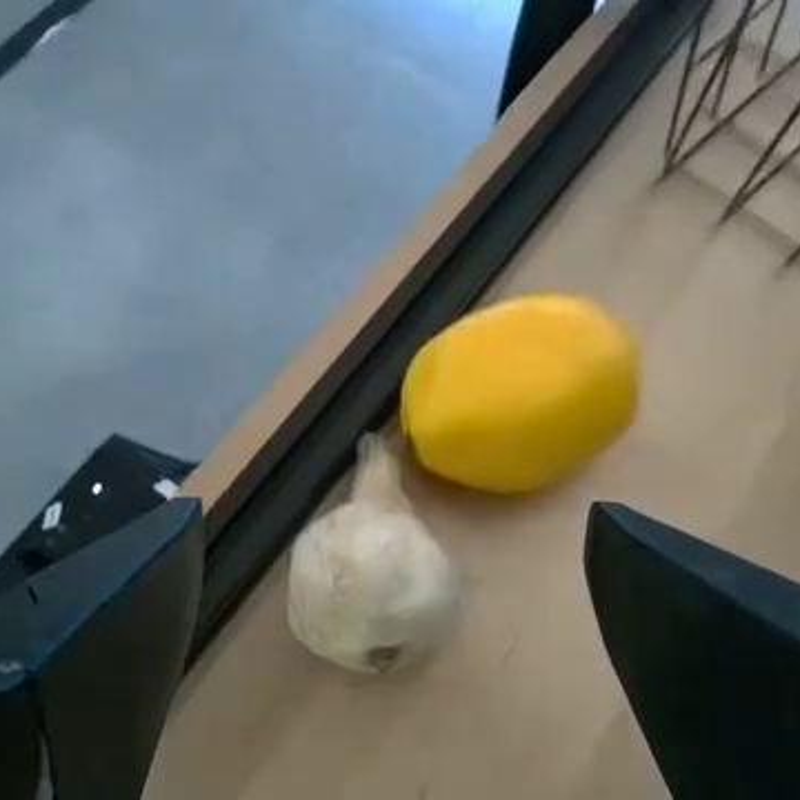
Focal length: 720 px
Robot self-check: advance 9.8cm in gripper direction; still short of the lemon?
no
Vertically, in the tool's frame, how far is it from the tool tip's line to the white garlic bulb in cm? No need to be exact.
According to the wrist camera, the white garlic bulb sits relative to the claw's center line at 4cm down.
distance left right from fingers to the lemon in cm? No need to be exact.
Laterally, the lemon lies away from the gripper tips by 4cm to the right.
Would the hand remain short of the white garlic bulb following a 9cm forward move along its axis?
no
